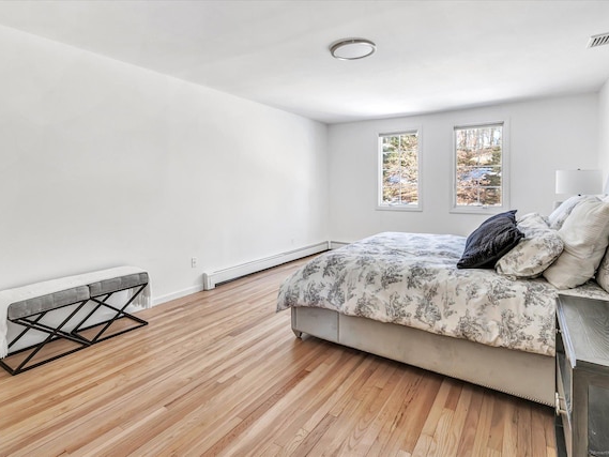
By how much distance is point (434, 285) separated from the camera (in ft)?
7.38

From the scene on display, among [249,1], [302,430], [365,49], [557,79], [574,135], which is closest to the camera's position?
[302,430]

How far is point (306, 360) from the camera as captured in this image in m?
2.57

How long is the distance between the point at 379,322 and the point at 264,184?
3317 millimetres

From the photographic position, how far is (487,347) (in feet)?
6.79

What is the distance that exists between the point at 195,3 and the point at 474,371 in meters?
2.92

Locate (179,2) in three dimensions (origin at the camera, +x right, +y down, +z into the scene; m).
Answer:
(-0.81, -1.46, 2.24)

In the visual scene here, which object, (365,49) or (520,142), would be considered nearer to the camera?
(365,49)

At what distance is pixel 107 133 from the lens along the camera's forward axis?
328cm

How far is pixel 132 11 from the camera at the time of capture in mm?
2336

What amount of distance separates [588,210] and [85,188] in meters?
3.78

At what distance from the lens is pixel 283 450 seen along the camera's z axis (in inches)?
66.7

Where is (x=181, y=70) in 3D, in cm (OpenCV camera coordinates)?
(-126, -162, 355)

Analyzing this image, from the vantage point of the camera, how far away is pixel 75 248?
309 cm

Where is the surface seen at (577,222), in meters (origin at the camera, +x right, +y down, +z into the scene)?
(1.57, -0.04, 2.01)

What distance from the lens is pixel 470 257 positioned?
7.69 ft

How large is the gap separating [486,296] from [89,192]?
3320mm

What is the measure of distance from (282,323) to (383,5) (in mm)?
2657

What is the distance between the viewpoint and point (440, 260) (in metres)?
2.60

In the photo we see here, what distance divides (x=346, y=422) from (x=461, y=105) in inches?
189

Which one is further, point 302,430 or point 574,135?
point 574,135

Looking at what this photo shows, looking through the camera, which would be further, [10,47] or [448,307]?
[10,47]

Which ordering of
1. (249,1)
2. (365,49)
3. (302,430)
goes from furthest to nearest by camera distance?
(365,49) → (249,1) → (302,430)
